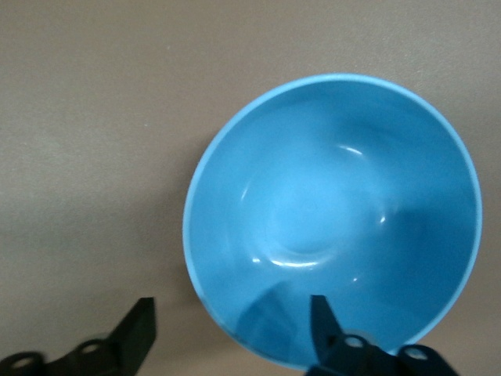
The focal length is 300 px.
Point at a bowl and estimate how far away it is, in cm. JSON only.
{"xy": [334, 191], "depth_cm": 17.3}
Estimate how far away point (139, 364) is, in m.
0.133
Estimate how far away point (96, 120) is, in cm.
16.8
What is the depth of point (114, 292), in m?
0.180
